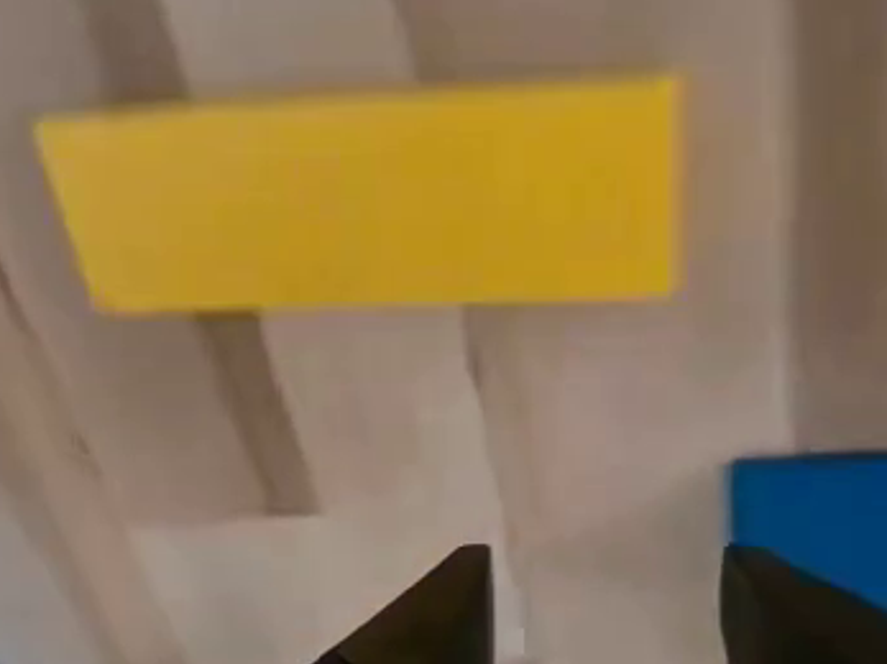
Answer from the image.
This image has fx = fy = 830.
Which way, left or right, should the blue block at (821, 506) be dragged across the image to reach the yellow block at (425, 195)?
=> Left
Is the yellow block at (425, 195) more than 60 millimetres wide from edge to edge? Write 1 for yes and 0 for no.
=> 0
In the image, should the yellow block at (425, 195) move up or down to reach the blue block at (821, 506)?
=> Down
